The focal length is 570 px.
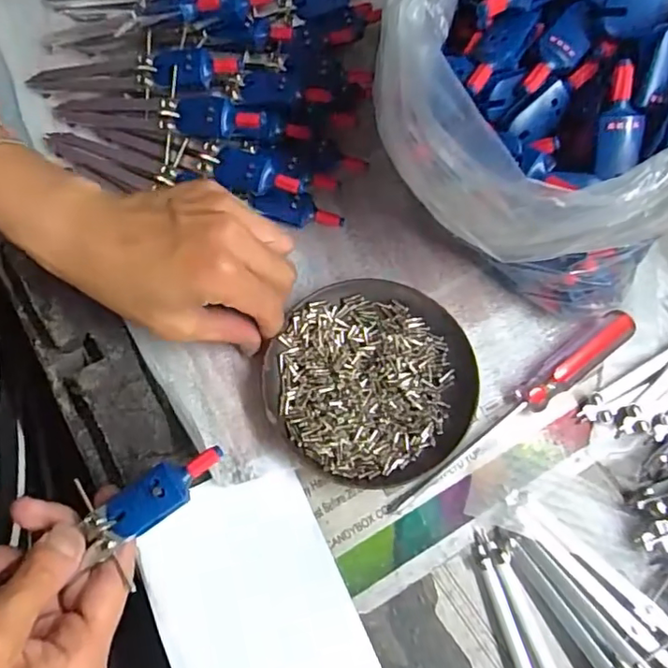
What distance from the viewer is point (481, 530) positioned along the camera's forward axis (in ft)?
1.02

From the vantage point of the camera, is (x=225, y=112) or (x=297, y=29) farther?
(x=297, y=29)

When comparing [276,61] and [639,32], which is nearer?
[639,32]

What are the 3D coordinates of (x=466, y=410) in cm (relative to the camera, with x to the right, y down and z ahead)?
(7.4, 4.3, 31.8)

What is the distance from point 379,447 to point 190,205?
160 mm

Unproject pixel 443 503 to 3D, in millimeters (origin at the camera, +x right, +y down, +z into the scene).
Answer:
(61, 94, 316)

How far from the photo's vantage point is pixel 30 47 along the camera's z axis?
1.324 ft

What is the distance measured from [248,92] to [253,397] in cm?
19.3

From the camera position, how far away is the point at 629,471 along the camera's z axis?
0.32 m

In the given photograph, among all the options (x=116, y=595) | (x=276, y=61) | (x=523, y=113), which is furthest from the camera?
(x=276, y=61)

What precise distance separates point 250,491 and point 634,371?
0.23 m

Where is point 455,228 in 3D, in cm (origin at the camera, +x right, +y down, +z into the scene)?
(6.3, -5.5, 29.8)

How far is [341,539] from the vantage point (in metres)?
0.31

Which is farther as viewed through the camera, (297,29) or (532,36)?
(297,29)

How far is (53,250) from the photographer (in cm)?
27.3

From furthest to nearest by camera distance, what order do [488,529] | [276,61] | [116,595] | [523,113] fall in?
1. [276,61]
2. [488,529]
3. [523,113]
4. [116,595]

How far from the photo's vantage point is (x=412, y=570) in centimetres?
30.4

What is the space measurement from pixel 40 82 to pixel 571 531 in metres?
0.43

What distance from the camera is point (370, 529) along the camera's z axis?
311 millimetres

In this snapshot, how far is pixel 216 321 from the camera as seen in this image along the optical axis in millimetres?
306

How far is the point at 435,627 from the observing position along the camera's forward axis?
0.30m

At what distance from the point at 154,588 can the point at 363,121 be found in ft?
1.04

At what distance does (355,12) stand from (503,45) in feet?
0.52
